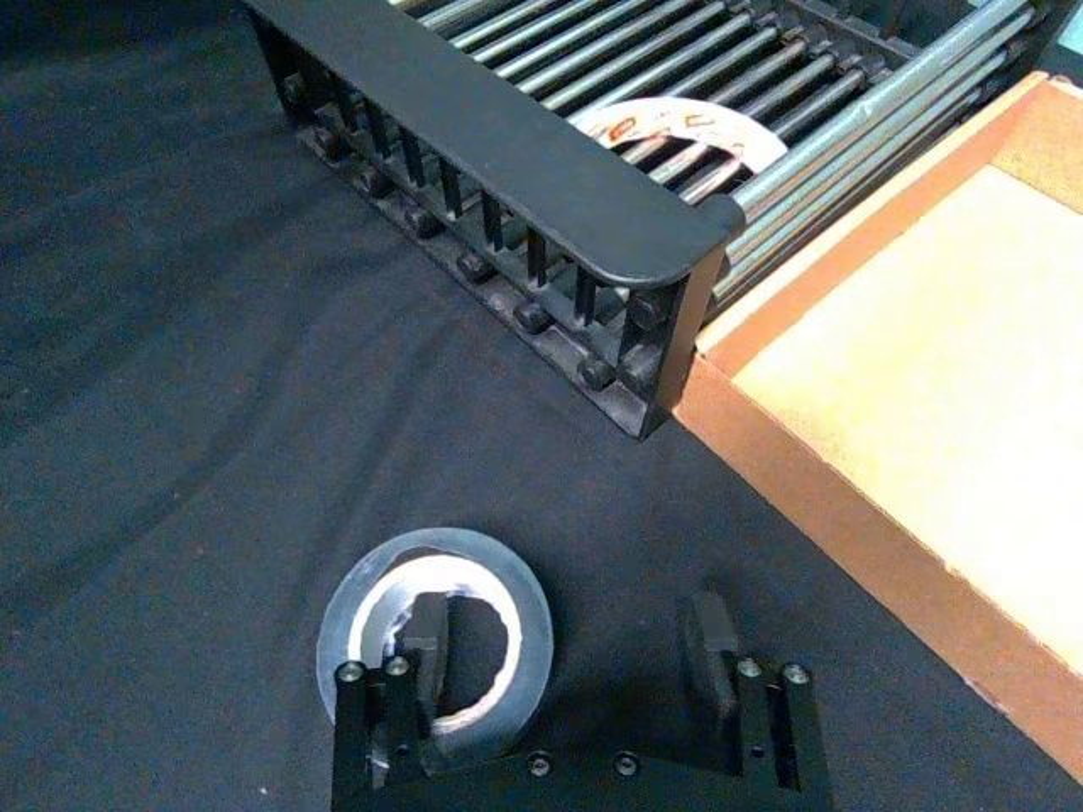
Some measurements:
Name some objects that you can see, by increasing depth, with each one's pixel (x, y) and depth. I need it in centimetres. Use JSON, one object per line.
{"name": "black metal rack", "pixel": [598, 264], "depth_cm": 14.3}
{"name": "gray tape roll", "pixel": [362, 618], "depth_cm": 16.9}
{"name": "wooden box", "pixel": [906, 389], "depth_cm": 22.8}
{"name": "white tape roll", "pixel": [733, 132], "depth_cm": 26.7}

